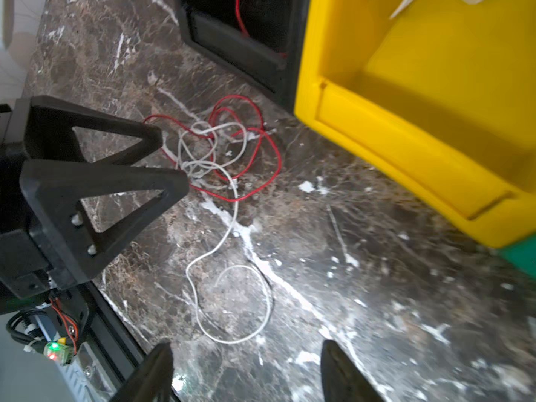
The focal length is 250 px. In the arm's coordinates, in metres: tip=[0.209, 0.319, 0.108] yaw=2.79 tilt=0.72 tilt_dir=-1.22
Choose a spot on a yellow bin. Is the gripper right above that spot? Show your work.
Yellow bin: at (443, 91)
Where the gripper would land: (314, 296)
Offset right in the image ≈ 0.077 m
Offset up in the image ≈ 0.119 m
Image right, in the arm's axes = (cos(yaw), sin(yaw)) = (cos(2.79), sin(2.79)) = (-0.939, 0.344)
Image up, in the arm's axes = (-sin(yaw), cos(yaw)) = (-0.344, -0.939)
Move = offset right · image right + offset up · image up = 0.077 · (-0.939, 0.344) + 0.119 · (-0.344, -0.939) = (-0.113, -0.085) m
Goal = tip + move = (0.209, 0.319) + (-0.113, -0.085) = (0.096, 0.234) m
Length of the move = √((-0.113)² + (-0.085)²) = 0.141 m
Lined up (within 0.02 m)? 0.141 ≥ 0.02, so no
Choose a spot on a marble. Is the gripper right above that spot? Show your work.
Marble: at (484, 359)
Where the gripper would land: (314, 296)
Offset right in the image ≈ 0.090 m
Offset up in the image ≈ -0.020 m
Image right, in the arm's axes = (cos(yaw), sin(yaw)) = (cos(2.79), sin(2.79)) = (-0.939, 0.344)
Image up, in the arm's axes = (-sin(yaw), cos(yaw)) = (-0.344, -0.939)
Move = offset right · image right + offset up · image up = 0.090 · (-0.939, 0.344) + (-0.020) · (-0.344, -0.939) = (-0.078, 0.050) m
Goal = tip + move = (0.209, 0.319) + (-0.078, 0.050) = (0.131, 0.369) m
Length of the move = √((-0.078)² + 0.050²) = 0.093 m
Lined up (within 0.02 m)? 0.093 ≥ 0.02, so no
